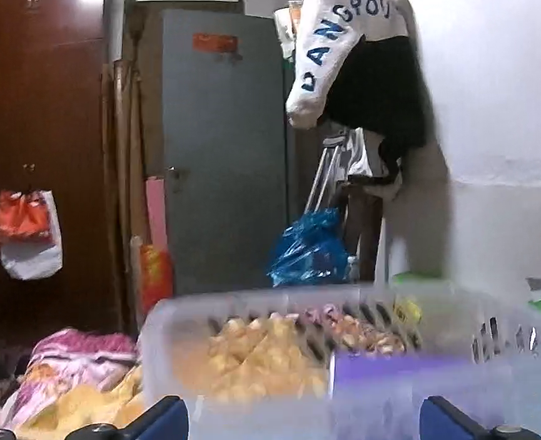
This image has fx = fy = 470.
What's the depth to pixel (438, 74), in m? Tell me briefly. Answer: Somewhere near 1.40 m.
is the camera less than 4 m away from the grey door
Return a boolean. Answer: True
